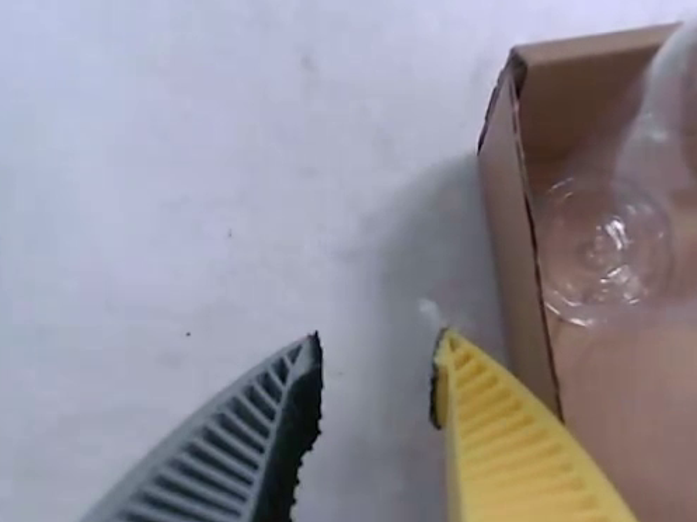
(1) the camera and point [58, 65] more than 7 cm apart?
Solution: Yes.
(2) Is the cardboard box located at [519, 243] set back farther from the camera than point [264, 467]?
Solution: Yes.
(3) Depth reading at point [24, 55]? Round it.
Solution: ~16 cm.
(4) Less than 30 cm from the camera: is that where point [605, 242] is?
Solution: Yes.
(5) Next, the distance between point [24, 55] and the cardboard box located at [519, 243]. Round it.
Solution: ~13 cm.
